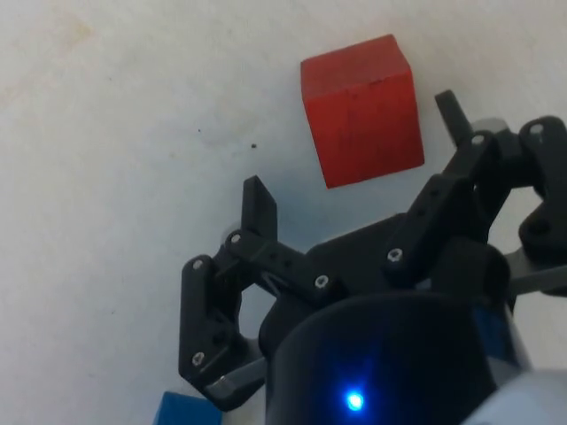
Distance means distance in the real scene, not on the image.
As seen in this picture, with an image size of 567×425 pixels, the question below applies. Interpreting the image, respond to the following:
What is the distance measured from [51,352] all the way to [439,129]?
318 millimetres

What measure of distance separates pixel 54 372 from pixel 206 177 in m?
0.217

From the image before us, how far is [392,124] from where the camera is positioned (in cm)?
24.5

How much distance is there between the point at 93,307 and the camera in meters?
0.380

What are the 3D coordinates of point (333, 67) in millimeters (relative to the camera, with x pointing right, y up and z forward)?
(23, 74, 258)

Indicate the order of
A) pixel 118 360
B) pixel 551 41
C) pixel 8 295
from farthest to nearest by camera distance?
pixel 118 360
pixel 8 295
pixel 551 41

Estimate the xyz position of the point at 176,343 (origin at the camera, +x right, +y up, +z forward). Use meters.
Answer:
(-0.080, -0.090, 0.401)

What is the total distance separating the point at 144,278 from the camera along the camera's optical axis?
1.195 ft

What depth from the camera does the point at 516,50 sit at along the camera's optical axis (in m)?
0.278

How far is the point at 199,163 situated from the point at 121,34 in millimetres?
80

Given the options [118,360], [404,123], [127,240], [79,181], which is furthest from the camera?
[118,360]

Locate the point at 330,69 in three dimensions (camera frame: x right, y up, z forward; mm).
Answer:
(21, 73, 258)

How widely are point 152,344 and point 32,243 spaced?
4.51 inches

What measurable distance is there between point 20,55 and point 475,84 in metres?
0.236

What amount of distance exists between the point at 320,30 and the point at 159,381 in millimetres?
295

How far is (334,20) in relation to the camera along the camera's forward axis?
0.268 metres

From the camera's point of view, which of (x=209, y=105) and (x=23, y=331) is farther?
(x=23, y=331)

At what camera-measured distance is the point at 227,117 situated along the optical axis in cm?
29.8

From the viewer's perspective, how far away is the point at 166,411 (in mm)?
420

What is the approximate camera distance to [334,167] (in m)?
0.259

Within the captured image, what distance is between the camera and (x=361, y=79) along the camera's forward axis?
23.9cm

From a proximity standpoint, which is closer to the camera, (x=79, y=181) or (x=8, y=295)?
(x=79, y=181)
